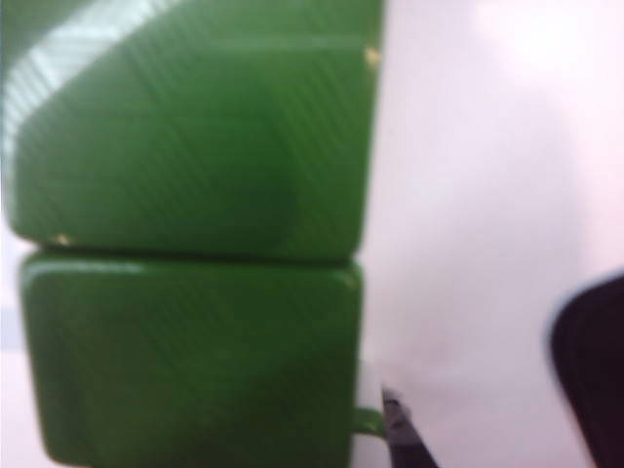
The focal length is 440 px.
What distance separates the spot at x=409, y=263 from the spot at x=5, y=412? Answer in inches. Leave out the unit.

4.2

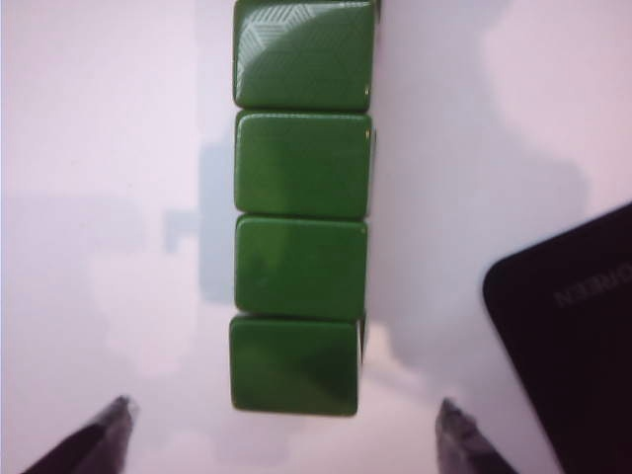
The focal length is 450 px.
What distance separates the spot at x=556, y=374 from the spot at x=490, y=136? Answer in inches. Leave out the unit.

3.8

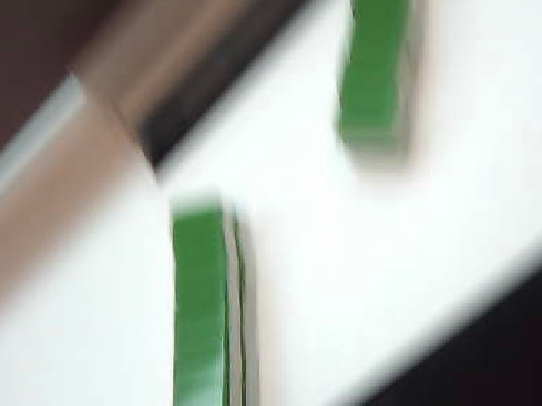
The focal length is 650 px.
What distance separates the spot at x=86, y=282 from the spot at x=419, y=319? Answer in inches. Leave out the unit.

11.8

